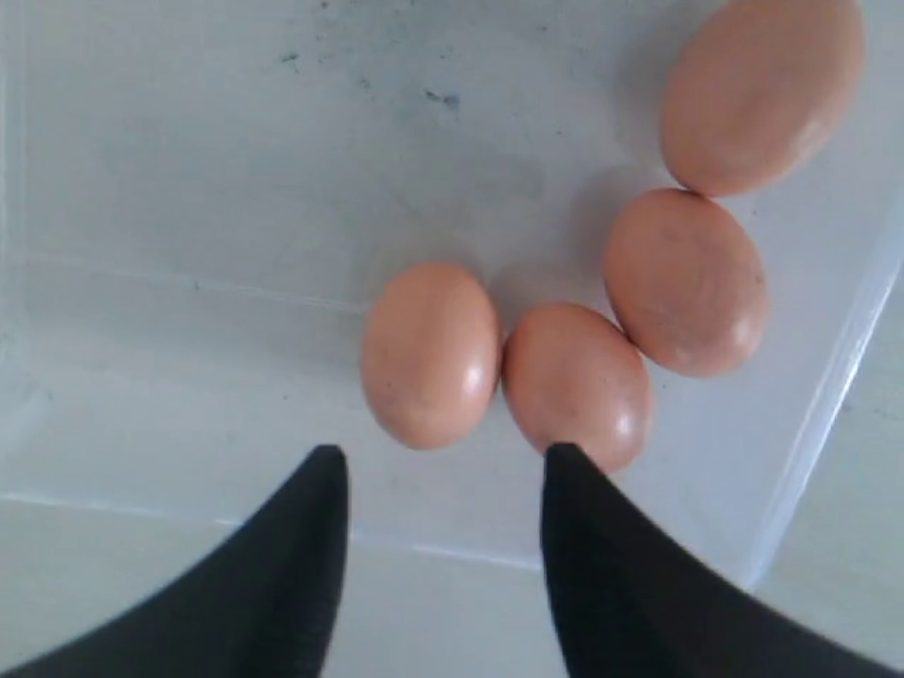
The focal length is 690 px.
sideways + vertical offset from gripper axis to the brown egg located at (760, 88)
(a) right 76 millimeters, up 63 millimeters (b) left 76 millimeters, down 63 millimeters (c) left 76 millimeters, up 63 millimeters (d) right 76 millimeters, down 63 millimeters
(a) right 76 millimeters, up 63 millimeters
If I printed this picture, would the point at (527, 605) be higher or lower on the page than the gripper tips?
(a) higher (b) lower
(b) lower
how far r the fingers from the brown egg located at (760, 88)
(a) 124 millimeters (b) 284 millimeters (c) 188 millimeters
(a) 124 millimeters
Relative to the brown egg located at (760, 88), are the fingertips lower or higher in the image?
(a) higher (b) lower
(b) lower
